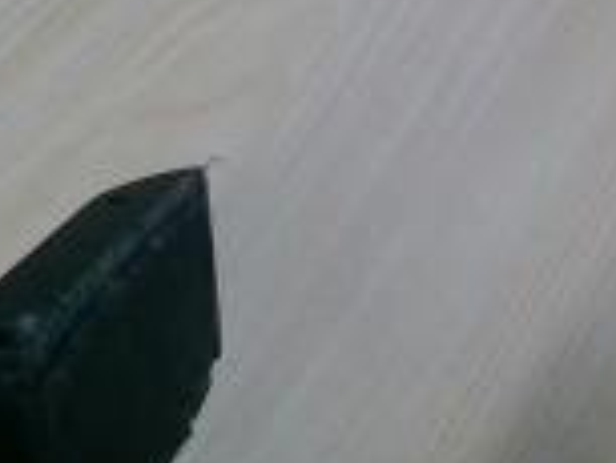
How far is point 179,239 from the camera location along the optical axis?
0.09 metres

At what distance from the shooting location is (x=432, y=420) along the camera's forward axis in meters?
0.16

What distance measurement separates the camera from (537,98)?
189 millimetres

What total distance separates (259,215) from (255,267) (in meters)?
0.01

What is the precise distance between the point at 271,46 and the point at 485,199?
64 mm

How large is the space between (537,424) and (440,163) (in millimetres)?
59

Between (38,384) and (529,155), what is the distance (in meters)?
0.14

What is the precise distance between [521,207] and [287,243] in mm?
49

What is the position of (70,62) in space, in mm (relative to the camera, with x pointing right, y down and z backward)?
(-53, -39, -213)

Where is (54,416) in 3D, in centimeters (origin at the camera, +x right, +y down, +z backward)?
(-1.8, 1.4, -7.1)

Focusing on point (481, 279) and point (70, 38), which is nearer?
point (481, 279)

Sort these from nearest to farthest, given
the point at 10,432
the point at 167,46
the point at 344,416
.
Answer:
1. the point at 10,432
2. the point at 344,416
3. the point at 167,46

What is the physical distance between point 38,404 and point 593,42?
6.32 inches

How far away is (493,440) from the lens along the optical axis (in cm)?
16.0

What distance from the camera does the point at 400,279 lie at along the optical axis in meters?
0.18

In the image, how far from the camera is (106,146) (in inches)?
7.92

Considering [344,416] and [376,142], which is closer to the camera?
[344,416]

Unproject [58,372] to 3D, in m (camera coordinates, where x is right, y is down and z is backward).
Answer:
(-0.018, 0.010, -0.071)

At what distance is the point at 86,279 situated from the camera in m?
0.08

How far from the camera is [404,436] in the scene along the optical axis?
164mm

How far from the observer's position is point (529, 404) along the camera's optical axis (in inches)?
6.36

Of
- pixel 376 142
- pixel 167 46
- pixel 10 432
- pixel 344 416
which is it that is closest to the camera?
pixel 10 432
